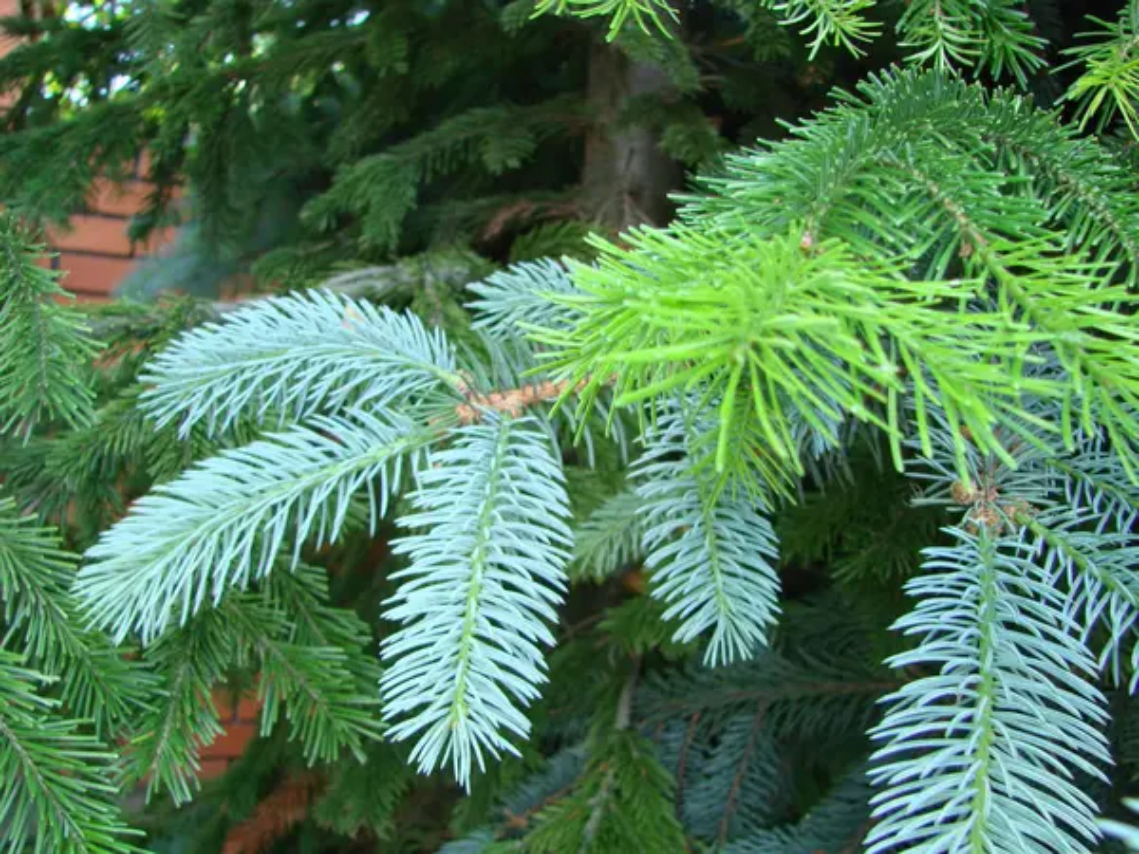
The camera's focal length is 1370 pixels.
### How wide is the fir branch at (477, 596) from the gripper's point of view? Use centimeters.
5.2

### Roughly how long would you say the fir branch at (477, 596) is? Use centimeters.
11.3

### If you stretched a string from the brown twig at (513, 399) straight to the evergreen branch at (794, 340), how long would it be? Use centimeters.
17.4

